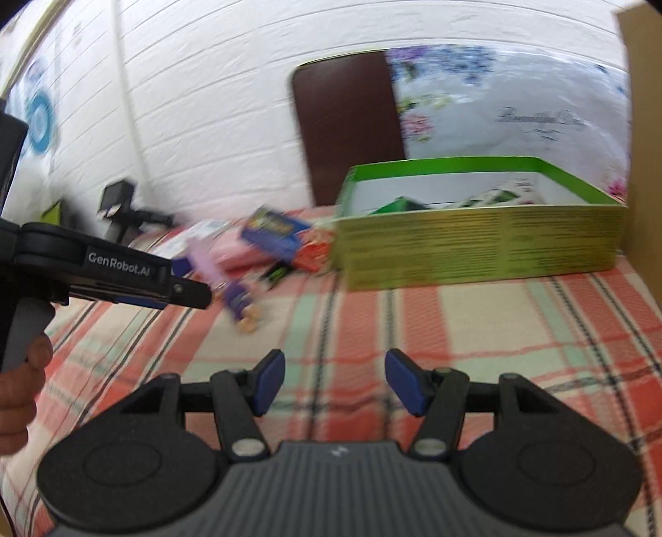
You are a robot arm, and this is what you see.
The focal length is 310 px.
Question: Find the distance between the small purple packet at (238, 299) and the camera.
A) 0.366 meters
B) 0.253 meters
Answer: B)

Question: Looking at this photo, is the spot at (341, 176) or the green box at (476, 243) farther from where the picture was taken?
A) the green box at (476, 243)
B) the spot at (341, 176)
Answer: B)

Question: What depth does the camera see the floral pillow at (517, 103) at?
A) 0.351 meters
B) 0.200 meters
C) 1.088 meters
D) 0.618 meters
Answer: A)

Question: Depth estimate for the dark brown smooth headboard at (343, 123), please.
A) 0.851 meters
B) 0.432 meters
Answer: B)

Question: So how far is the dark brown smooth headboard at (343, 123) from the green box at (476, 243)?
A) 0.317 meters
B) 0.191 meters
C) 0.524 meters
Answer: A)

